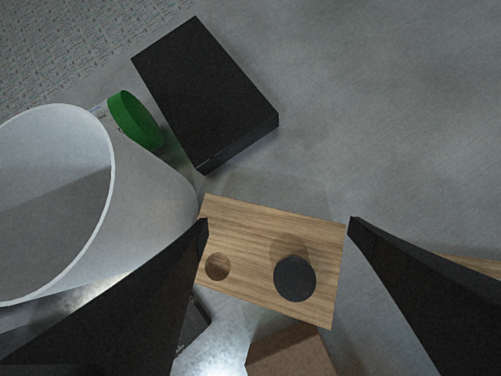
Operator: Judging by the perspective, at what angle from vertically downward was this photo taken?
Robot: 16°
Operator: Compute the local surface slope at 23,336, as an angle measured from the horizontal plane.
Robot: 90°
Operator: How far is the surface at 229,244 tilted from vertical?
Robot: 90°
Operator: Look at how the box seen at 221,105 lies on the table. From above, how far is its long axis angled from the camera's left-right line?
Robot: 57°
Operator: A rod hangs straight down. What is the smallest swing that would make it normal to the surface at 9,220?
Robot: 89°
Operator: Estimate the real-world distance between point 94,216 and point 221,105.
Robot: 7 inches
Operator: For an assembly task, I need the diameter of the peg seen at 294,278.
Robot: 1 inch
